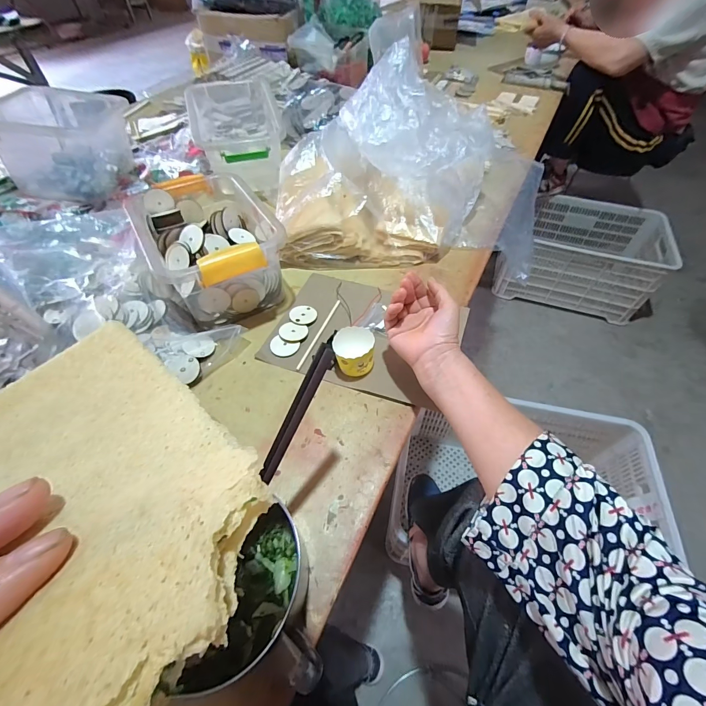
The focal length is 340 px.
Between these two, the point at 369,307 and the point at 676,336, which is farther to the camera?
the point at 676,336

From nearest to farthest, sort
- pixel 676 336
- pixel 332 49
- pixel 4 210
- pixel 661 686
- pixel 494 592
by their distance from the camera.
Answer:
pixel 661 686, pixel 494 592, pixel 4 210, pixel 332 49, pixel 676 336

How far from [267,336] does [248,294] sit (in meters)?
0.072

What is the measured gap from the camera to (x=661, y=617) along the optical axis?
0.664ft

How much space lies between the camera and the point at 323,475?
407 mm

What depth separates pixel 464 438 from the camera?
34.6 centimetres

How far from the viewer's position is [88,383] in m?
0.157

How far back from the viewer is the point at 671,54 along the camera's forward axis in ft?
3.274

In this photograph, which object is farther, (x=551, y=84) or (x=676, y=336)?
(x=676, y=336)

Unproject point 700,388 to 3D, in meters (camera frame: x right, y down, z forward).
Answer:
(1.287, 0.133, 1.233)

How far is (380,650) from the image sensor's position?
2.737ft

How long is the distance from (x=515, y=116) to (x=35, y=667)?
4.319ft

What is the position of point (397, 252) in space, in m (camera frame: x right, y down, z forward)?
(0.083, -0.182, 0.631)

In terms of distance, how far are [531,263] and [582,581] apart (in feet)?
4.733

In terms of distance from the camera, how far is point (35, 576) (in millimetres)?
98

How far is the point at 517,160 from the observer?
805mm

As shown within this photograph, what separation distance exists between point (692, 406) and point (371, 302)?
1.369 m

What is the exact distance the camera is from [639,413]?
1221mm

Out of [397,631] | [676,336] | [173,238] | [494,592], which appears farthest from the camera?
[676,336]

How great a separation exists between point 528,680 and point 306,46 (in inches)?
56.96

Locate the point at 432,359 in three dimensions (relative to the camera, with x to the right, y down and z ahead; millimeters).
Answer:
(92, 8, 392)

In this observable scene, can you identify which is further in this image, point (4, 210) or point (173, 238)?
point (4, 210)

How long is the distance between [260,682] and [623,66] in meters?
1.613
